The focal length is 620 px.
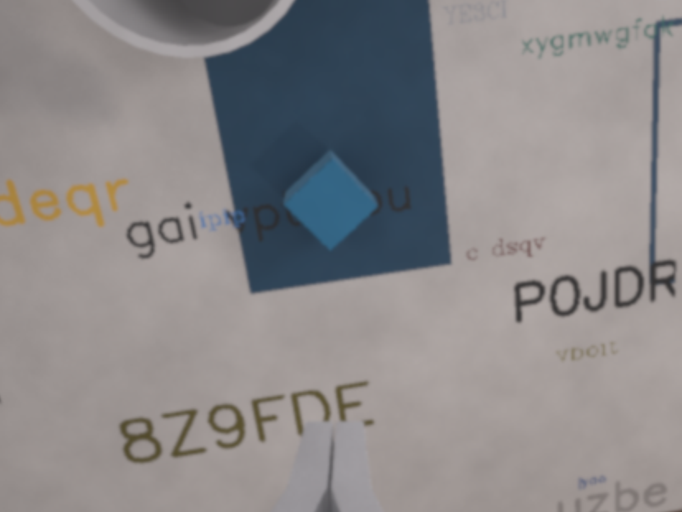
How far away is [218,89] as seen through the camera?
271 millimetres

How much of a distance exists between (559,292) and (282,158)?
0.495 feet

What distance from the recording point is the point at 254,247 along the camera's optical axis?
0.291 metres

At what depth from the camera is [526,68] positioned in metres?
0.273

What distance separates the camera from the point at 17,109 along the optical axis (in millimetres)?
270

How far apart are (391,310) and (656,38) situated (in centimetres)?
17.4

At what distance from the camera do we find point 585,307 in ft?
1.010

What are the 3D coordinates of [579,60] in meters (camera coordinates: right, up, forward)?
(0.107, 0.088, 0.273)

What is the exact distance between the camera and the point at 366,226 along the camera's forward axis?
291 mm

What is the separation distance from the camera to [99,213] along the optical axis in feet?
0.930

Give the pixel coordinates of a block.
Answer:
(330, 201)

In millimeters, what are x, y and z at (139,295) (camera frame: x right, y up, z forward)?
(-93, -19, 295)

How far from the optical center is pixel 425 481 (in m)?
0.333
